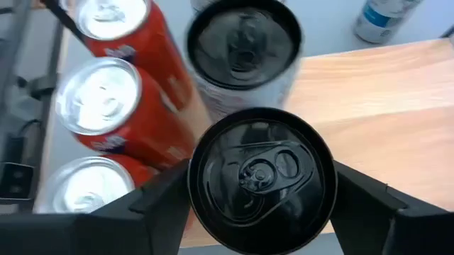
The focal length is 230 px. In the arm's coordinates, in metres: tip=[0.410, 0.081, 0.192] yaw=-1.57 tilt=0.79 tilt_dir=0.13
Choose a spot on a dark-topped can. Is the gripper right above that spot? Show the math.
Dark-topped can: pixel (261, 176)
Where the gripper would land: (249, 167)
Gap right in the image ≈ 0.005 m
Gap up in the image ≈ -0.008 m
Image right, in the arm's axes = (cos(yaw), sin(yaw)) = (cos(-1.57), sin(-1.57)) = (0.001, -1.000)
Image up, in the arm's axes = (-sin(yaw), cos(yaw)) = (1.000, 0.001)
Move = gap right · image right + gap up · image up = 0.005 · (0.001, -1.000) + (-0.008) · (1.000, 0.001) = (-0.008, -0.005) m
Goal = tip + move = (0.410, 0.081) + (-0.008, -0.005) = (0.402, 0.076) m
Distance to move = √((-0.008)² + (-0.005)²) = 0.009 m
Lined up (within 0.02 m)? 0.009 < 0.02, so yes
